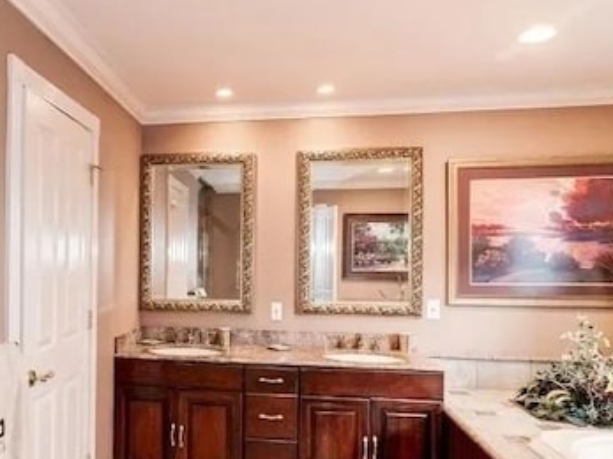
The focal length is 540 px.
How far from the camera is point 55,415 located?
2.23m

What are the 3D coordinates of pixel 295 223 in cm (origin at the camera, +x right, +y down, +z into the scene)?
(-9, -4, 363)

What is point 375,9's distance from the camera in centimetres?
239

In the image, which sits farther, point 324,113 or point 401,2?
point 324,113

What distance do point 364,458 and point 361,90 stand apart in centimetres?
215

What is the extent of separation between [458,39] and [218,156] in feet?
5.35

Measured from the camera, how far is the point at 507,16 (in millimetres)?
2543

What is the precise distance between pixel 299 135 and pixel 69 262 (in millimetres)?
1835

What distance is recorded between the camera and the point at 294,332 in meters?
3.56

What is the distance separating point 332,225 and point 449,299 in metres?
0.86

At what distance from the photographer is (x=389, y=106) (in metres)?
3.63

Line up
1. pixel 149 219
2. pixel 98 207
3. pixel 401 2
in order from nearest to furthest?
pixel 401 2
pixel 98 207
pixel 149 219

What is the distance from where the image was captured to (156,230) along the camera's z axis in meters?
3.57

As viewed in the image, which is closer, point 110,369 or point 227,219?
point 110,369

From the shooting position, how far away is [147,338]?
11.5ft

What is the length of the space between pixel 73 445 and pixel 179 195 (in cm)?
180

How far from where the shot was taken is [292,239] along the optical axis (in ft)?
11.9

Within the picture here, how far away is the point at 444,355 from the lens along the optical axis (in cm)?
352

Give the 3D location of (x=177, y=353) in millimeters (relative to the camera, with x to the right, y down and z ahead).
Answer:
(-789, 759, 3154)

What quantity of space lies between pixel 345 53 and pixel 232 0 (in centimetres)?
79

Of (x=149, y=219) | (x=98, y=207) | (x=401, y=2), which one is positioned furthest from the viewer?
(x=149, y=219)

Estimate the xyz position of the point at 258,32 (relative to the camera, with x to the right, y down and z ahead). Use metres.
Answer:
(-0.24, -0.91, 2.53)
